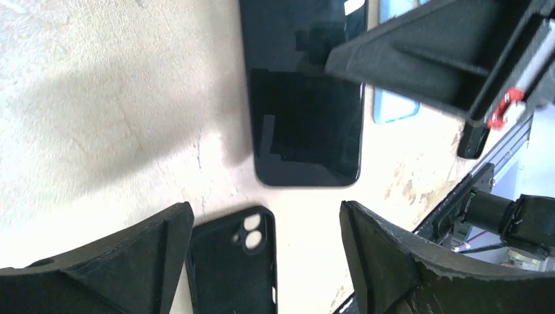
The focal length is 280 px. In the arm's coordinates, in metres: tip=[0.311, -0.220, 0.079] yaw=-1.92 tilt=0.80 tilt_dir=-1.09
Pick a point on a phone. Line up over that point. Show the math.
Phone: pixel (304, 111)
Going straight down, the gripper lands at: (215, 173)
Offset right in the image ≈ 0.036 m
Offset up in the image ≈ 0.046 m
Image right, in the arm's axes = (cos(yaw), sin(yaw)) = (cos(-1.92), sin(-1.92)) = (-0.342, -0.940)
Image up, in the arm's axes = (-sin(yaw), cos(yaw)) = (0.940, -0.342)
Move = offset right × image right + offset up × image up = 0.036 × (-0.342, -0.940) + 0.046 × (0.940, -0.342) = (0.031, -0.050) m
Goal = tip + move = (0.311, -0.220) + (0.031, -0.050) = (0.342, -0.270) m
Length of the move = √(0.031² + (-0.050)²) = 0.059 m
Lined up already (within 0.02 m)? 0.059 ≥ 0.02, so no
